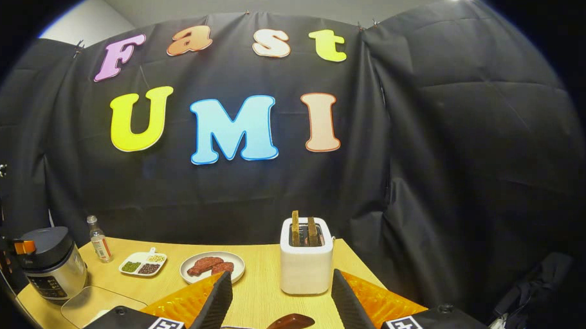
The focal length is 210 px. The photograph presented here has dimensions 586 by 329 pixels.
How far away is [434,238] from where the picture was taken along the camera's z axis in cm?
64.1

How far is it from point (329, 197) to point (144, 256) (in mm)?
866

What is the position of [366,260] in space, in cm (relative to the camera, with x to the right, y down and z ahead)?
(35.6, 49.6, 82.6)

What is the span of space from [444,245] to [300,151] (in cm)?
78.7

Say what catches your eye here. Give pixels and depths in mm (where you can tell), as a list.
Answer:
- small bottle [98, 239]
- white toaster [305, 265]: 409 mm
- rice cooker [51, 261]
- clear shallow tray [93, 303]

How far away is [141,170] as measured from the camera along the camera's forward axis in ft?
2.42

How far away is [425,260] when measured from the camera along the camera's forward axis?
2.046ft

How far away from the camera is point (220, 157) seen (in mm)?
854

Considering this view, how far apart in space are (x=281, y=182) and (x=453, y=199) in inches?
29.39

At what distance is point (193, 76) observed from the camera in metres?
0.82

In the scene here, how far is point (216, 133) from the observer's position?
2.785 ft

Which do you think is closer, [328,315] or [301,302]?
[328,315]

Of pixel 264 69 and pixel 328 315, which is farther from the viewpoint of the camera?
pixel 264 69

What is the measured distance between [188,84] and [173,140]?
1.027 ft

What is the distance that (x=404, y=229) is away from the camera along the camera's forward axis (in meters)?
0.76

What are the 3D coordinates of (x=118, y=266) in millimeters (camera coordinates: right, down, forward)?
(-627, 390, 449)

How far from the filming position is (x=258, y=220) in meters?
0.89

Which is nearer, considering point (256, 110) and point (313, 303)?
point (313, 303)
